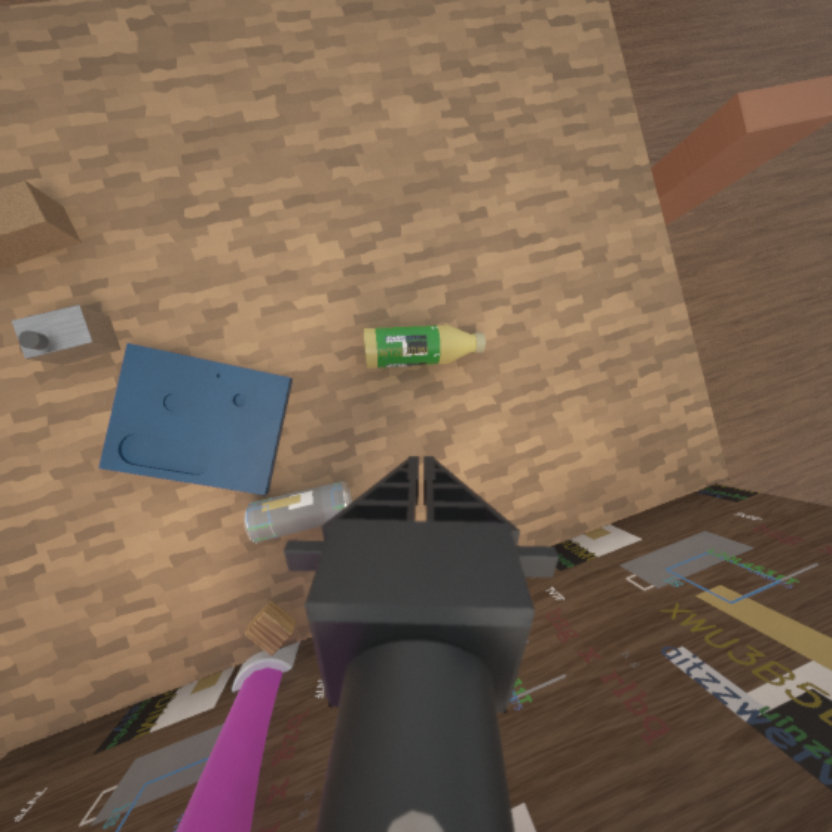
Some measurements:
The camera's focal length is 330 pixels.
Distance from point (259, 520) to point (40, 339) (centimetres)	33 cm
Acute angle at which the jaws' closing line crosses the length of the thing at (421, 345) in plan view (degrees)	6°
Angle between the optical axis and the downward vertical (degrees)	8°
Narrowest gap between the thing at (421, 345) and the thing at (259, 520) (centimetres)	16 cm
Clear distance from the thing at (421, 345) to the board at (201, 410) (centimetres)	11 cm
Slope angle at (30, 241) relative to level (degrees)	90°
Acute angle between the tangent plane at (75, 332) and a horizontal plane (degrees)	0°
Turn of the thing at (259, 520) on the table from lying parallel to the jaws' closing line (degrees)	13°
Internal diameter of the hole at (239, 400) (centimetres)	2 cm
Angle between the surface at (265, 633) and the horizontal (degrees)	0°
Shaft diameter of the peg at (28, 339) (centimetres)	2 cm
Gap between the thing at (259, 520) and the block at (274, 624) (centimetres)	9 cm
